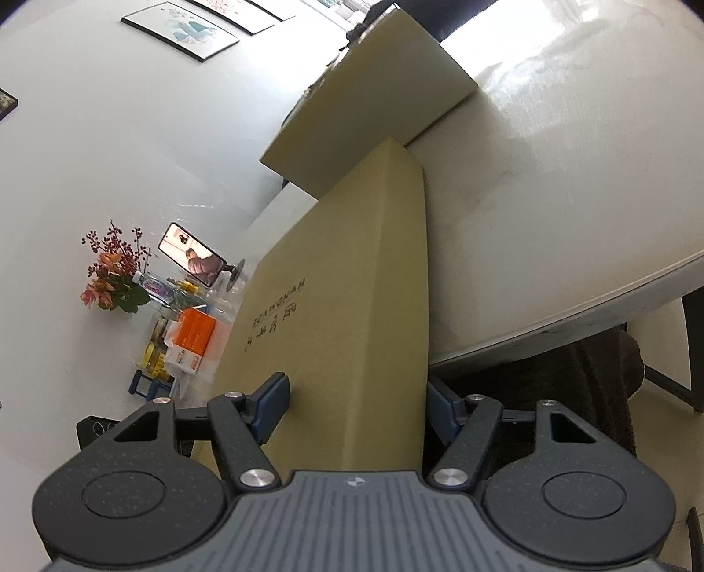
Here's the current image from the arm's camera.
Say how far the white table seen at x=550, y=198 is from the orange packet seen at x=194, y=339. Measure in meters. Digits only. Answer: 0.663
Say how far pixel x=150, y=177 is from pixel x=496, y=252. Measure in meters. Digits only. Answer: 1.218
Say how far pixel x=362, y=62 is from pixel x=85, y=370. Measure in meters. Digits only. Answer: 0.946
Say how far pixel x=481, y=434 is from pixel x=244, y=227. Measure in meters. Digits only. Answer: 1.243
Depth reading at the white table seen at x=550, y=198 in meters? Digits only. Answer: 0.158
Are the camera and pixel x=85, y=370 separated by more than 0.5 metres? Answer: yes
